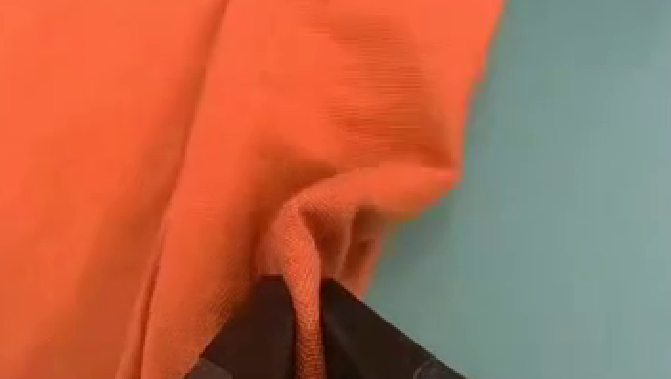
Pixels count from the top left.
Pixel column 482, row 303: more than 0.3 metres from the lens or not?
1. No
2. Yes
1
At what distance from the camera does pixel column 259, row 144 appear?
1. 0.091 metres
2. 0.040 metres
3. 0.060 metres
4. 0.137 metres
4
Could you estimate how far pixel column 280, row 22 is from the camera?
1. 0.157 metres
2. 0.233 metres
1
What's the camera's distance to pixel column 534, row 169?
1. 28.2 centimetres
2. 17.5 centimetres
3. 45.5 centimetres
2
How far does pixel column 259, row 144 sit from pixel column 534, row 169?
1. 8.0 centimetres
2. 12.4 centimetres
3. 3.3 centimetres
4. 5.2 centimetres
1
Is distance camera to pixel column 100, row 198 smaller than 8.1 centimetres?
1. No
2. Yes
1
